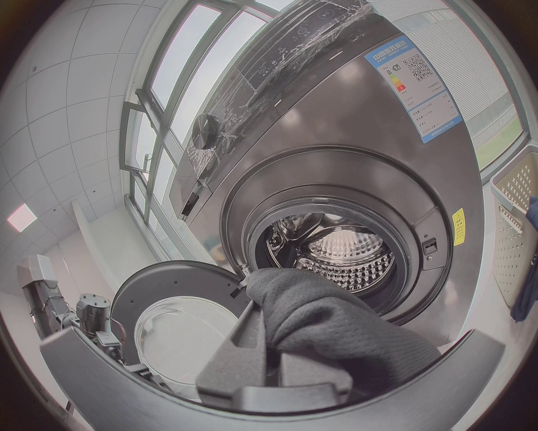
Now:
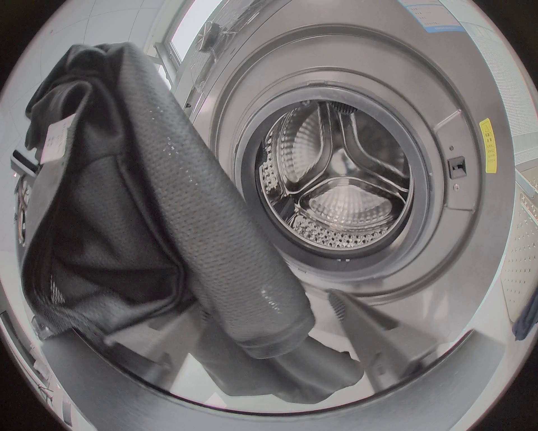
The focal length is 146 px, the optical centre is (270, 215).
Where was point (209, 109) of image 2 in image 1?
[218, 206]
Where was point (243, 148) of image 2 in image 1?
[255, 240]
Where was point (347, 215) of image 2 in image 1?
[345, 251]
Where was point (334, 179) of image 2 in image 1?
[329, 228]
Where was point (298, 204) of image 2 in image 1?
[298, 249]
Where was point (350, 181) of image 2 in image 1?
[343, 227]
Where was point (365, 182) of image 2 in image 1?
[356, 226]
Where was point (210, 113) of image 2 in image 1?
[219, 210]
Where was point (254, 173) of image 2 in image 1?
[263, 245]
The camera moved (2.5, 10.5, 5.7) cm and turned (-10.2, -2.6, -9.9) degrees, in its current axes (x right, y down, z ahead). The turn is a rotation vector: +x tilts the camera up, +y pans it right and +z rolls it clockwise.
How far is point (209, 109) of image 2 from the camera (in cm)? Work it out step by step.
Same point in image 1: (218, 206)
Lens distortion: too large to triangulate
Depth ~ 21.7 cm
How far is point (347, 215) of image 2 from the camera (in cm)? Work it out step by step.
Same point in image 1: (345, 251)
Lens distortion: too large to triangulate
Depth ~ 45.7 cm
